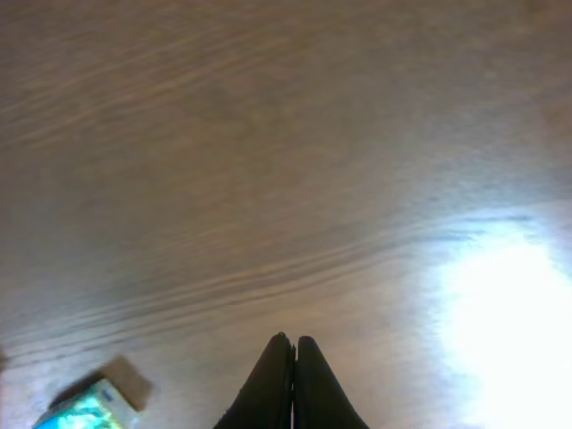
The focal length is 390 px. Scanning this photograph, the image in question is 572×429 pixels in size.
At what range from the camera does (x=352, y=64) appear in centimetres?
26.2

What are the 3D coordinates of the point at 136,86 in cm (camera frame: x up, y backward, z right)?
(8.9, -26.9, -10.4)

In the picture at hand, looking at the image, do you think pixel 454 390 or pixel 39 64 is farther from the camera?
pixel 454 390

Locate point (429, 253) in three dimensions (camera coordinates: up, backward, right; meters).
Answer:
(-0.030, -0.303, 0.113)

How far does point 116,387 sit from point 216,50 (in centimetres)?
30.0

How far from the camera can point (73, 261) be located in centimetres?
31.0

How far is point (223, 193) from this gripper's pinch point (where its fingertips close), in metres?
0.208

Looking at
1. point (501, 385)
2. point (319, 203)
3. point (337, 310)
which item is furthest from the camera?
point (501, 385)

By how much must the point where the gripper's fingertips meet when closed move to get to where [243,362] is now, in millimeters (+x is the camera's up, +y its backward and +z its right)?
(-95, -242, -38)

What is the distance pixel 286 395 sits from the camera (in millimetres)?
72

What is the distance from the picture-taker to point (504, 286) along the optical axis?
1.020ft

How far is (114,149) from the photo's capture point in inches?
11.12

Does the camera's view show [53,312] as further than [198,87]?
Yes

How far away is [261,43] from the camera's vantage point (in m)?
0.259

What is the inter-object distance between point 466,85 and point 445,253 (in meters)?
0.126

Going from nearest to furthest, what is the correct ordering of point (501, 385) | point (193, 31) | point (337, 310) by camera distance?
point (193, 31), point (337, 310), point (501, 385)

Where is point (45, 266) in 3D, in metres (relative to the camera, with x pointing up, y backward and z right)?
(-0.042, -0.312, -0.193)

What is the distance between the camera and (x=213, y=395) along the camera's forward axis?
34.8 centimetres

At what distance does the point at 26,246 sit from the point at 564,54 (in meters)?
0.420

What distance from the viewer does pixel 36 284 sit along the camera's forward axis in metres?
0.317

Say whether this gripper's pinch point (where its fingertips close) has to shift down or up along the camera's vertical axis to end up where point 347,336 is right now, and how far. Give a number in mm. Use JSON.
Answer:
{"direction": "down", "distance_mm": 69}

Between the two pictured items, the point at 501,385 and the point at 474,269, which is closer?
the point at 474,269

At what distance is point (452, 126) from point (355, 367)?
0.214 metres

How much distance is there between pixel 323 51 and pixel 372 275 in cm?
17.2

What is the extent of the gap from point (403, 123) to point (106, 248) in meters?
0.245

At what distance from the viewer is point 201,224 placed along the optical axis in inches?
11.76

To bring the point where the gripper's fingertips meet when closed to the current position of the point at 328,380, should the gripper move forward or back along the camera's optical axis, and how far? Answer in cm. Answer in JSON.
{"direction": "back", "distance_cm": 2.6}
